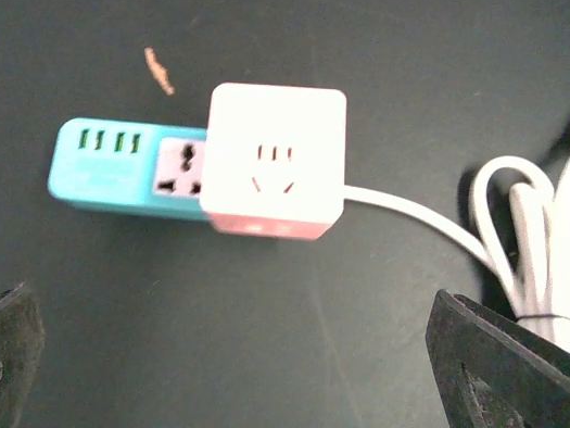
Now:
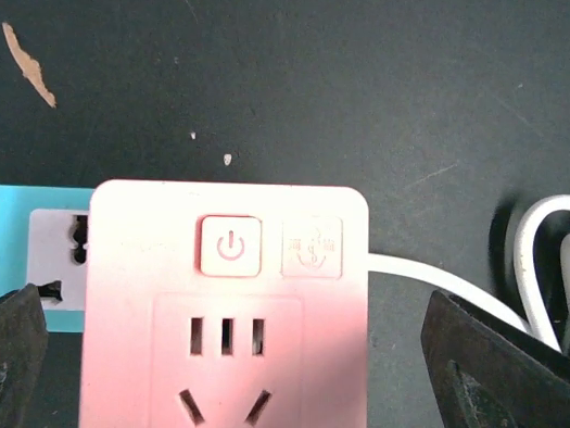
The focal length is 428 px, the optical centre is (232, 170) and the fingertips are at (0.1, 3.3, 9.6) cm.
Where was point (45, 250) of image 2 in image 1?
[167, 162]
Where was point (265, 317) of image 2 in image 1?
[292, 147]
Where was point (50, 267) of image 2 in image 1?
[170, 171]
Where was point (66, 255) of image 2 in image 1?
[179, 165]
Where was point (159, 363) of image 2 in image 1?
[241, 163]
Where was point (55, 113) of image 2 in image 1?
[173, 98]
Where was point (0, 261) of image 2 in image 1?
[142, 166]
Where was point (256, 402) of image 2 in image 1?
[288, 186]
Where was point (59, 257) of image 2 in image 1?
[175, 166]
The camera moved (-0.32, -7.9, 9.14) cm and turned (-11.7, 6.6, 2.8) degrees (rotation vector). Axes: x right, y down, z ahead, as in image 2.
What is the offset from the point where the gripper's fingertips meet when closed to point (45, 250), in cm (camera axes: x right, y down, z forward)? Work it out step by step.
Match in image 1: (167, 162)
Lens distortion: small
Corrected for the turn = (167, 162) rotated by (11.7, -6.6, -2.8) degrees = (110, 76)
Parallax in y = 76 - 250 = -174 px
Pixels from centre = 76 - 170 = -94 px
Depth = (focal length * move down - pixels from centre * move ahead) / parallax = (428 * (-7.9) - (-94) * 9.14) / (-174) = (-3381.2 - (-859.16)) / (-174) = -2522.04 / (-174) = 14.5 cm
Right of the camera = (x - centre x) * depth / focal length = (45 - 232) * 14.5 / 428 = -6.3 cm
Down from the camera = (y - centre y) * depth / focal length = (250 - 170) * 14.5 / 428 = 2.7 cm
Offset = (right, down, depth) - fingertips = (-6.3, 2.7, 14.5) - (0.1, 3.3, 9.6) = (-6.4, -0.6, 4.9) cm
Would the fingertips close on that exact spot? no
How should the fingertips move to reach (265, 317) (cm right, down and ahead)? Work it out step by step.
Match in image 1: (292, 147)
Lens distortion: small
Corrected for the turn = (292, 147) rotated by (11.7, -6.6, -2.8) degrees = (240, 56)
Parallax in y = 56 - 317 = -261 px
Pixels from centre = 56 - 170 = -114 px
Depth = (focal length * move down - pixels from centre * move ahead) / parallax = (428 * (-7.9) - (-114) * 9.14) / (-261) = (-3381.2 - (-1041.96)) / (-261) = -2339.24 / (-261) = 9.0 cm
Right of the camera = (x - centre x) * depth / focal length = (265 - 232) * 9.0 / 428 = 0.7 cm
Down from the camera = (y - centre y) * depth / focal length = (317 - 170) * 9.0 / 428 = 3.1 cm
Offset = (right, down, depth) - fingertips = (0.7, 3.1, 9.0) - (0.1, 3.3, 9.6) = (0.6, -0.2, -0.6) cm
Would the fingertips close on that exact spot? yes
